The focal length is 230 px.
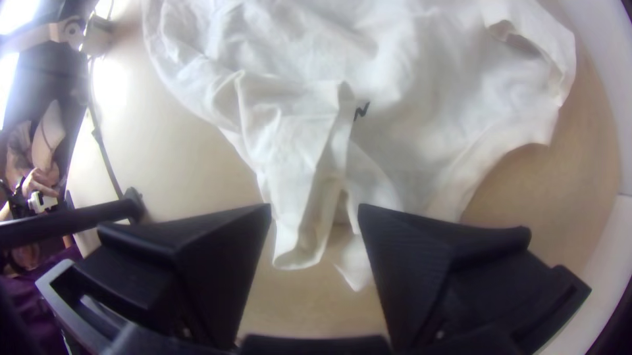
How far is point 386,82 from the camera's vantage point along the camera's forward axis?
159 mm

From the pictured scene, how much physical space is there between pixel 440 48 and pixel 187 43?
0.271 metres

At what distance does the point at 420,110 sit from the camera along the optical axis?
165 millimetres

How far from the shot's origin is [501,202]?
0.556 feet

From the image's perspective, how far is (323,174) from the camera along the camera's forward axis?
0.401 feet

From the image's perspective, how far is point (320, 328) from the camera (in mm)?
198

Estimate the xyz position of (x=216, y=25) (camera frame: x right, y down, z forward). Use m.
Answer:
(-0.109, -0.137, 0.201)

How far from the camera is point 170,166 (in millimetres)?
223

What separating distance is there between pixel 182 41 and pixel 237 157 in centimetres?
16.8

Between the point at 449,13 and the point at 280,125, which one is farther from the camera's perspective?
the point at 449,13

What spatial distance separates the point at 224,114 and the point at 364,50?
129mm

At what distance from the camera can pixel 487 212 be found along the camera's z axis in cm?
17.2

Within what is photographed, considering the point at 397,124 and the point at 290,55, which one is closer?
the point at 397,124

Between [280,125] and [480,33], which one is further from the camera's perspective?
[480,33]

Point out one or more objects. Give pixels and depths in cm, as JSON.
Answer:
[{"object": "shirt", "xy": [295, 150], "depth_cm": 12.3}]

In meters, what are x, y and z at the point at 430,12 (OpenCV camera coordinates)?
(0.101, -0.123, 0.154)

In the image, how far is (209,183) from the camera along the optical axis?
0.214 meters

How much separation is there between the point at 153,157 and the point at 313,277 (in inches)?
9.12
